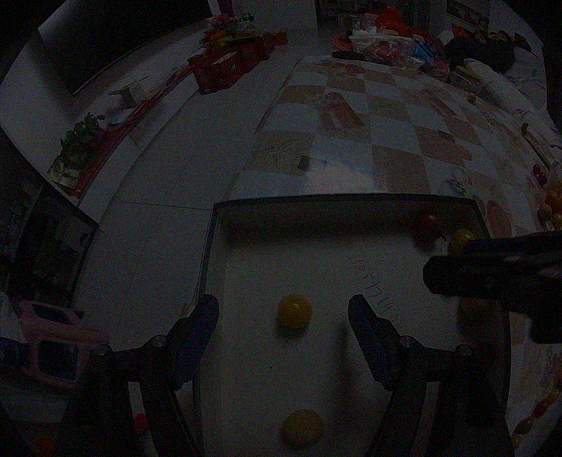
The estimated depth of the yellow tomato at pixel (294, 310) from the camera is 11.9 cm.
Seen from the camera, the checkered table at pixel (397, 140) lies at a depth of 20.6 cm.
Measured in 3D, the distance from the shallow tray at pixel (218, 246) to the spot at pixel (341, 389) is 12.6 cm.
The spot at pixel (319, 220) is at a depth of 15.6 cm.
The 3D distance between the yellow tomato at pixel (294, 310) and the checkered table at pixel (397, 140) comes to 21.7 cm.
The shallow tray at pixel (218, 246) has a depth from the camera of 14.3 cm.
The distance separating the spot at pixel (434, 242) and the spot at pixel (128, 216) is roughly 130.3 cm.
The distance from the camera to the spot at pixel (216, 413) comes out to 10.3 cm.
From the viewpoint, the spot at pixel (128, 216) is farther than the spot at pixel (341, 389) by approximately 87.6 cm.
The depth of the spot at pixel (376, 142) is 20.6 cm.
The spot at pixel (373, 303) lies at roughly 13.1 cm from the camera.
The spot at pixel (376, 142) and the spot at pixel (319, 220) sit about 13.0 cm from each other.
